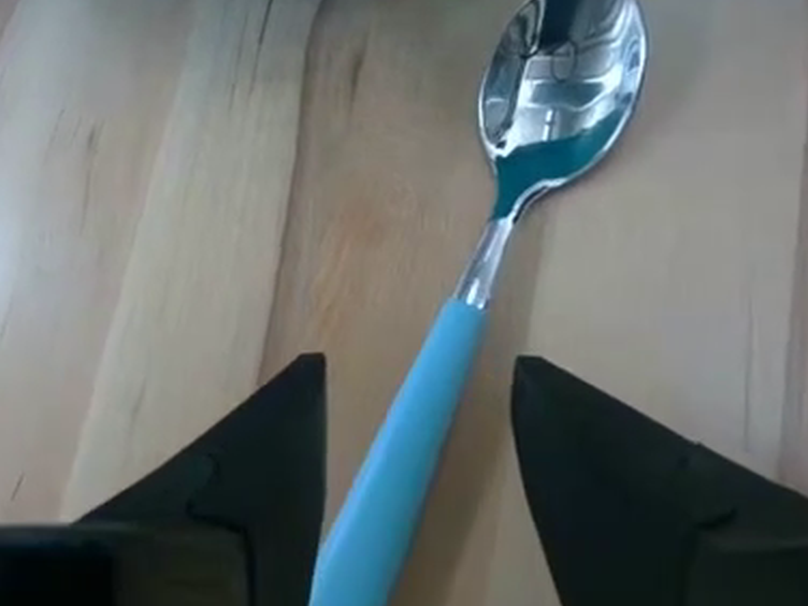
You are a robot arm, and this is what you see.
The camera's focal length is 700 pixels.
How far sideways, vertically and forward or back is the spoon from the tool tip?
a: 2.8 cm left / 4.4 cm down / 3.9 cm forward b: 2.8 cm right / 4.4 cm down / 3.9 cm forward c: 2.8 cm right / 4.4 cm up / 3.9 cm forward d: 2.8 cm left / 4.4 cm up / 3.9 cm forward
c

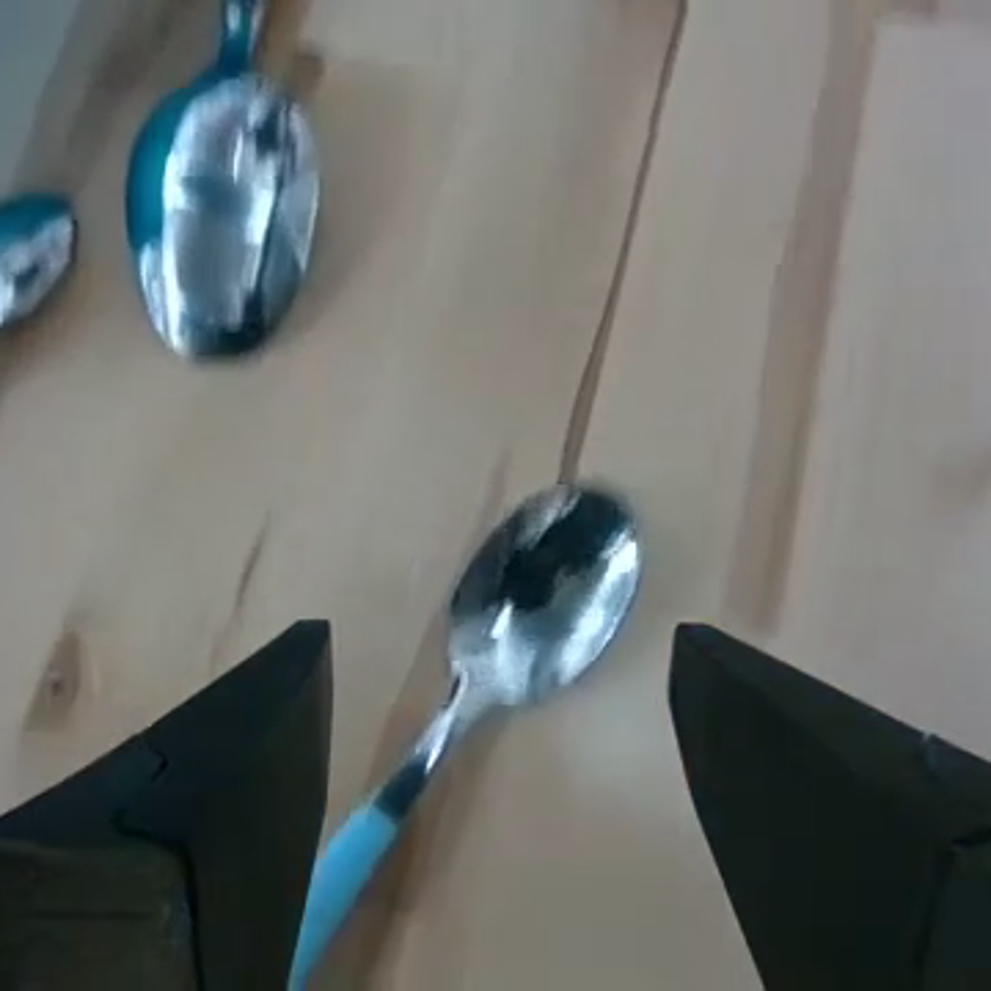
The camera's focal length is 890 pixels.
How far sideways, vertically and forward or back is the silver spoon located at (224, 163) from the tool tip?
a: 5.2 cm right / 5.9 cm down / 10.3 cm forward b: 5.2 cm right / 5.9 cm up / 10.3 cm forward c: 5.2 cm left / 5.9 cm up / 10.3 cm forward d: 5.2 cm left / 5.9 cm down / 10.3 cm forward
c

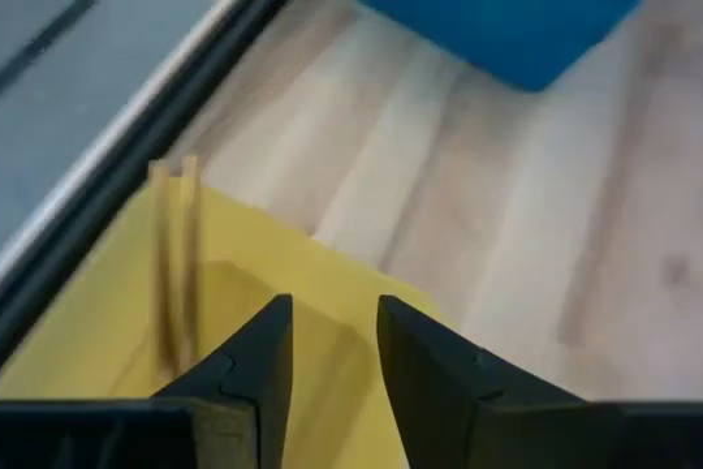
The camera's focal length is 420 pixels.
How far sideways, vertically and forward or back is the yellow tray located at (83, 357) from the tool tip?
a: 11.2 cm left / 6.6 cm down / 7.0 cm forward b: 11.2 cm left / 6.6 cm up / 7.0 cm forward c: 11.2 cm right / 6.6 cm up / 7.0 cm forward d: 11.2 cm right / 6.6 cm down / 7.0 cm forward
a

